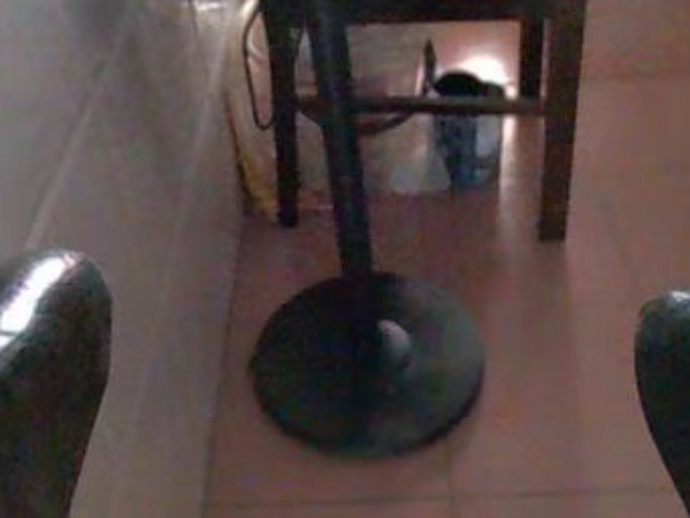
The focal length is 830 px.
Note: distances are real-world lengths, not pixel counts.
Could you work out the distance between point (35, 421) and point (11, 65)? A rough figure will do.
About 450 mm.

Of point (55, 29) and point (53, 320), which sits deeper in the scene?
Point (55, 29).

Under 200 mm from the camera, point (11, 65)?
No.

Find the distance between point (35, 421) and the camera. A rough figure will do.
About 77 mm.

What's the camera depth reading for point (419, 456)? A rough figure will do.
About 898 mm.

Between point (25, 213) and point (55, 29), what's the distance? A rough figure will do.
About 138 mm.

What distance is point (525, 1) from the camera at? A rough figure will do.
About 885 mm.

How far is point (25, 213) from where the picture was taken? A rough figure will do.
About 484 mm.

